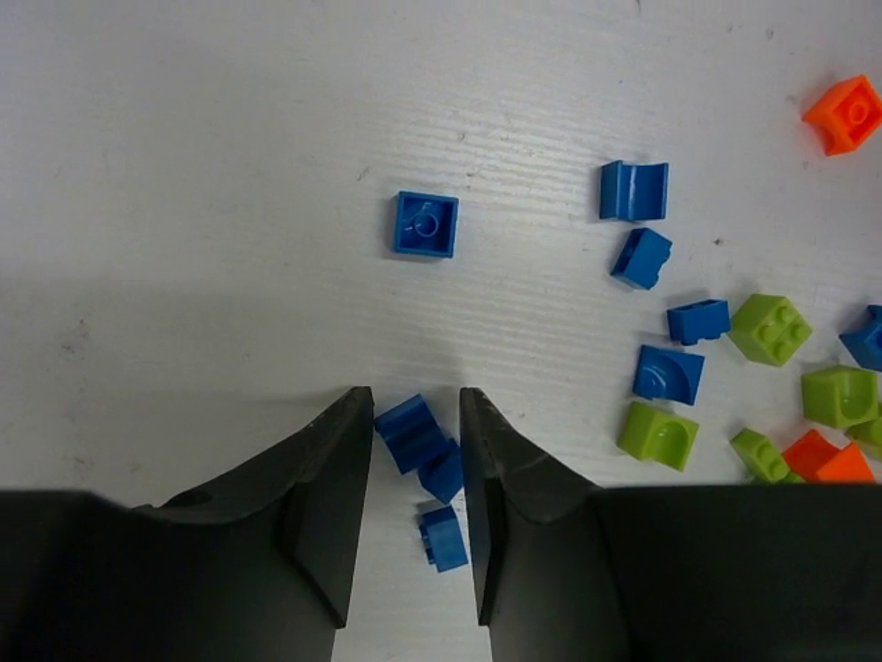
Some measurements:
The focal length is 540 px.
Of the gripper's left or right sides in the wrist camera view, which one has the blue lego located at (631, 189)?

right

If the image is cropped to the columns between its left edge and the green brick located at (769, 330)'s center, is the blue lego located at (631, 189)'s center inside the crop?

yes

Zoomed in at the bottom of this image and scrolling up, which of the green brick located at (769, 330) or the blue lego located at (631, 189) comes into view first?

the green brick

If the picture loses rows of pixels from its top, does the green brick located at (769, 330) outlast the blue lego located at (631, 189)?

yes

